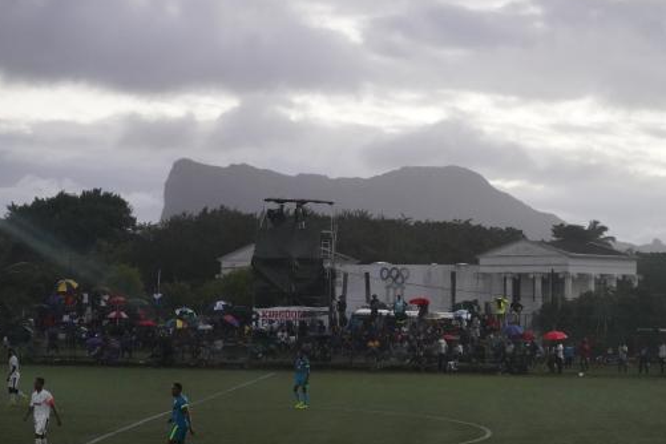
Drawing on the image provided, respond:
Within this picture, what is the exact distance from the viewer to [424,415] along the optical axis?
114 ft

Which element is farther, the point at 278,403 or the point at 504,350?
the point at 504,350

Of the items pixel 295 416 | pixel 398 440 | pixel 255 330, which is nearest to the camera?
pixel 398 440

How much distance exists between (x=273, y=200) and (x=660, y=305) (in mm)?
27813

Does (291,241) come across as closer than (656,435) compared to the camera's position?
No

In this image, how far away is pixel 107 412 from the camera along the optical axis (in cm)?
3480

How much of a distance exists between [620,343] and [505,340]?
1105cm

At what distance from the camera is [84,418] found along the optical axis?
3305 cm

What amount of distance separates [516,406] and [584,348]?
22.2 m

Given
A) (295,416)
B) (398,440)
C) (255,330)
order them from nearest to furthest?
(398,440)
(295,416)
(255,330)

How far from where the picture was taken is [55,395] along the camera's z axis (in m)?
40.8

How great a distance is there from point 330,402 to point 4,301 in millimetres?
44653

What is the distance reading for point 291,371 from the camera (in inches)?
2324

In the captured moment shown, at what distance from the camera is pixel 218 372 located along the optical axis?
56897mm

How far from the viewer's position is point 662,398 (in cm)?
4234

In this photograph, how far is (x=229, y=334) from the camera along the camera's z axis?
222 ft

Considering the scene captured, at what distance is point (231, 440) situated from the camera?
91.8ft

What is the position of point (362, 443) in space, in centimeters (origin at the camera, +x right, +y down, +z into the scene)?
(71, 535, 2774)

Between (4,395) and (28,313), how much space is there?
39.2 m

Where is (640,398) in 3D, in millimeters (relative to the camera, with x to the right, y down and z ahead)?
(11316, 6491, 42165)

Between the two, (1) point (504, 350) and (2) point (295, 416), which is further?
(1) point (504, 350)

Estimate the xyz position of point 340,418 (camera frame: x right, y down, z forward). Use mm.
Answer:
(236, 5792, 33898)

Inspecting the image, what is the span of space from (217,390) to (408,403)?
9168 mm
